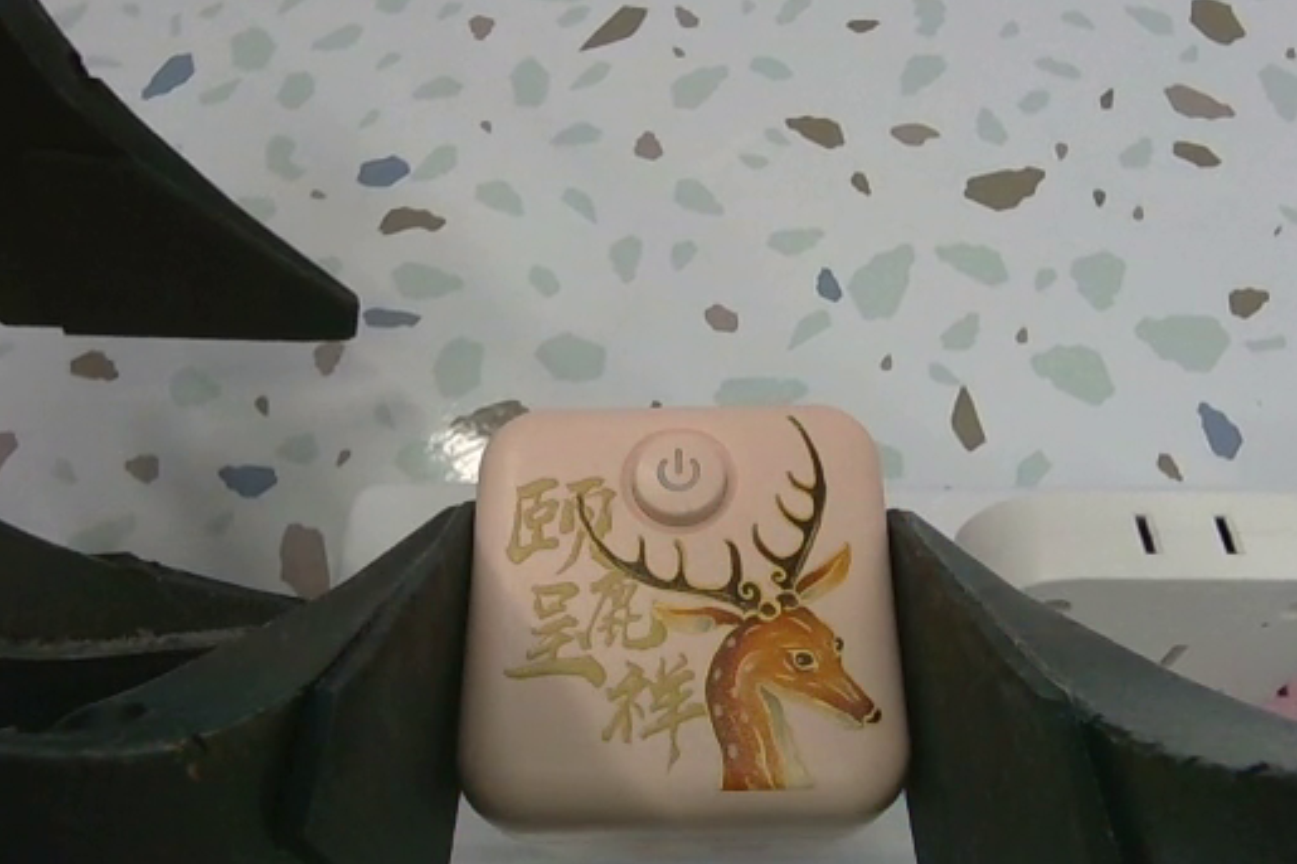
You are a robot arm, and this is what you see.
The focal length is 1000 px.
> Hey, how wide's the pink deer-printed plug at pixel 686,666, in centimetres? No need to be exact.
roughly 5 cm
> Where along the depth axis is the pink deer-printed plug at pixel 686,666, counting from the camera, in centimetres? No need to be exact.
roughly 12 cm
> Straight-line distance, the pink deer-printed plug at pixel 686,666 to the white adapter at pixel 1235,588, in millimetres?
roughly 90 mm
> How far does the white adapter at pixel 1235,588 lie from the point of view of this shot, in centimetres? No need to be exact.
roughly 15 cm
